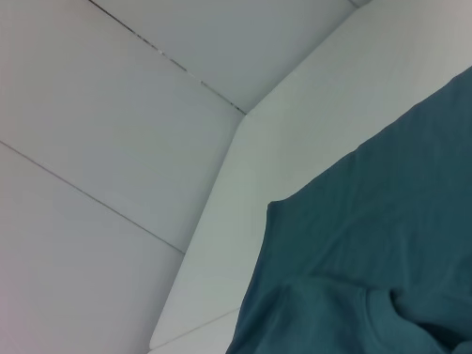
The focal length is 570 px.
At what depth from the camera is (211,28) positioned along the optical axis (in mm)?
1222

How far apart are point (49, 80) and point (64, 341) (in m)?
0.509

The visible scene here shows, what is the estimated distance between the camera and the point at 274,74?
4.191 ft

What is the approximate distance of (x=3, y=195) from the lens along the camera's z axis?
1003mm

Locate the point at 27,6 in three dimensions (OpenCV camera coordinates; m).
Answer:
(-0.419, -0.343, 1.166)

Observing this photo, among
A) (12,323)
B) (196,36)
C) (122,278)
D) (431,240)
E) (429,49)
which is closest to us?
(431,240)

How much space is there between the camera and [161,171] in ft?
3.995

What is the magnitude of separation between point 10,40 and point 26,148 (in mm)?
226

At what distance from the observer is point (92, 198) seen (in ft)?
3.615

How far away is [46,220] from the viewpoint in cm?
103.2

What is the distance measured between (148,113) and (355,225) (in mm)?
747

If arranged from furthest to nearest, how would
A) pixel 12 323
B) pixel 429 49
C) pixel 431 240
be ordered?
pixel 12 323 → pixel 429 49 → pixel 431 240

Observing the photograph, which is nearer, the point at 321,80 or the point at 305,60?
the point at 321,80

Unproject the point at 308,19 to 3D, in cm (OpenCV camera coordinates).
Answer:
(14.3, -31.2, 113.9)

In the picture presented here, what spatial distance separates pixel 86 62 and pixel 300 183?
61.7 centimetres

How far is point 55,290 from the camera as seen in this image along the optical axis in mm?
989

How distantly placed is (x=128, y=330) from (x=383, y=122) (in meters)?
0.613

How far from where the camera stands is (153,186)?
46.90 inches

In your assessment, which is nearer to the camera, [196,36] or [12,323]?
[12,323]

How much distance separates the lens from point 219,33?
1226mm

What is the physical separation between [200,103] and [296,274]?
0.758 metres

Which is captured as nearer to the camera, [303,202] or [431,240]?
[431,240]

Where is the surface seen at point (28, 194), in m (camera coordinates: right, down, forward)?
(-0.373, 0.032, 1.031)
